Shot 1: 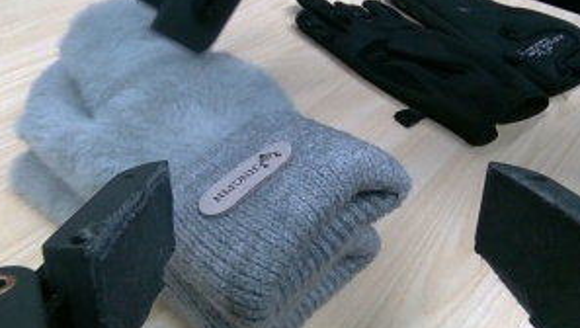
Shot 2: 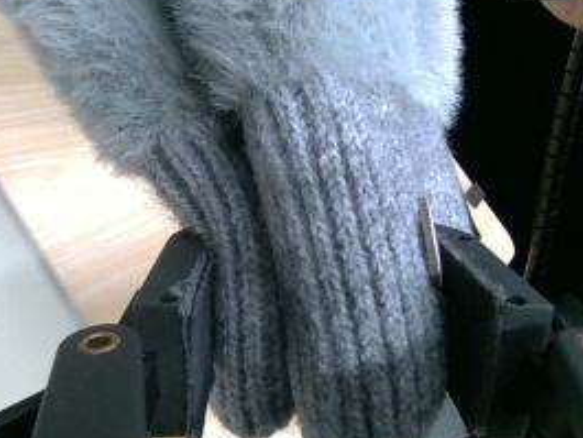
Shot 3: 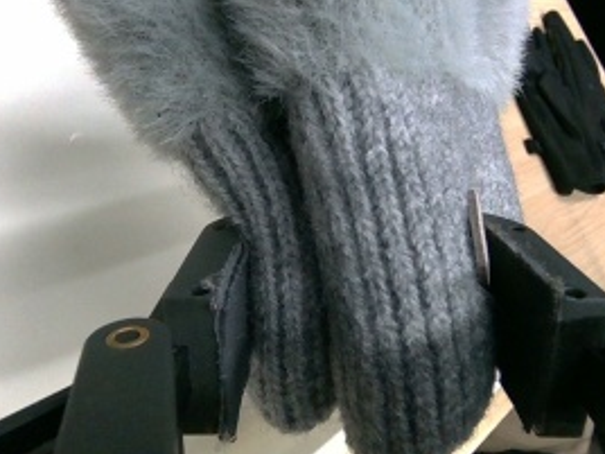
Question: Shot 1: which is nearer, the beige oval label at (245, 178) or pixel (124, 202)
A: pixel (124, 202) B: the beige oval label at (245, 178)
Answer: A

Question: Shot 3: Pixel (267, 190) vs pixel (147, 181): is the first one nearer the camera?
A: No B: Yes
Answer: B

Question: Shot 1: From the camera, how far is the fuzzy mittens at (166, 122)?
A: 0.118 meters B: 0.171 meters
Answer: B

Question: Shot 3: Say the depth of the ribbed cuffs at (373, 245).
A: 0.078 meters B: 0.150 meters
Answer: A

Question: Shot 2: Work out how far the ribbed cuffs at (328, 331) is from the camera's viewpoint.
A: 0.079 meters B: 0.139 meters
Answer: A

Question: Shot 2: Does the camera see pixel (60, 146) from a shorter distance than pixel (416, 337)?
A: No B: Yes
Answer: A

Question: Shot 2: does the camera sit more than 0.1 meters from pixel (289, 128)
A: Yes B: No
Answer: B

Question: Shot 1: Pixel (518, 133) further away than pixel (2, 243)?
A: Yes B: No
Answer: A

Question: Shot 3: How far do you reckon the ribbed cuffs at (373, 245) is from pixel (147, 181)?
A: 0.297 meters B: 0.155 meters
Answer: B

